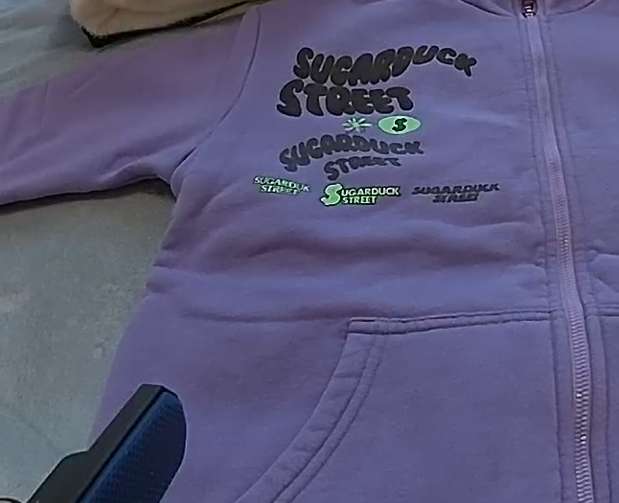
How far back from the lens is the spot at 539,233? [millimetres] No need to be exact.
Answer: 313
I'm wondering how far the spot at 286,180 is from the spot at 539,233. [millimetres] No need to be exact.
Answer: 156
depth of the spot at 584,383
[millimetres] No need to be exact.
Answer: 247
Of the spot at 286,180 and the spot at 95,140, which lies nearer to the camera?
Answer: spot at 286,180
depth from camera for the spot at 576,465
[millimetres] No need to be exact.
Answer: 223
What's the front-to-back distance from the spot at 510,458 to the spot at 112,182, relative to the camera? [millimetres] No need to be exact.
Answer: 167
Measure how far the spot at 95,140 and the spot at 576,465 are from each other. [millimetres] No need to be exact.
Answer: 393
How far is the spot at 510,458 located from the spot at 112,182? [millimetres] No need to be exact.
Answer: 312
